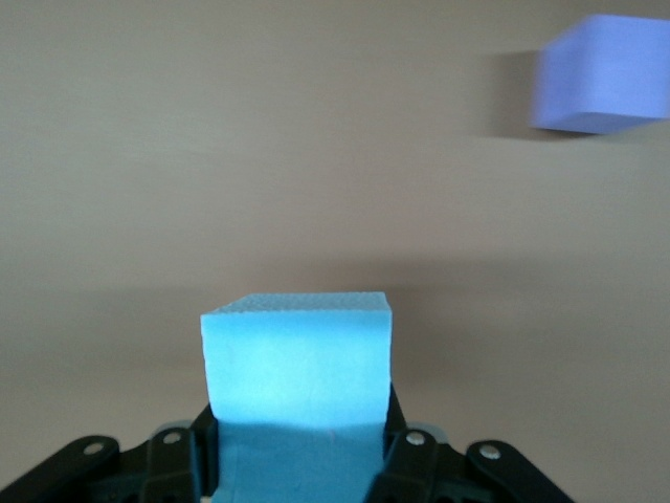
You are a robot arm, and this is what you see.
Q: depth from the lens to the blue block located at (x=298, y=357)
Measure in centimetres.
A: About 11.9 cm
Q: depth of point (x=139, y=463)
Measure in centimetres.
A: About 10.8 cm
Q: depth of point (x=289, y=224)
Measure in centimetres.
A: About 31.8 cm
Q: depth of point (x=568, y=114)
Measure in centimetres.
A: About 28.0 cm
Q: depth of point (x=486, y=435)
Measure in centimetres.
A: About 35.1 cm
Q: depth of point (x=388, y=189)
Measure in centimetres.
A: About 31.9 cm
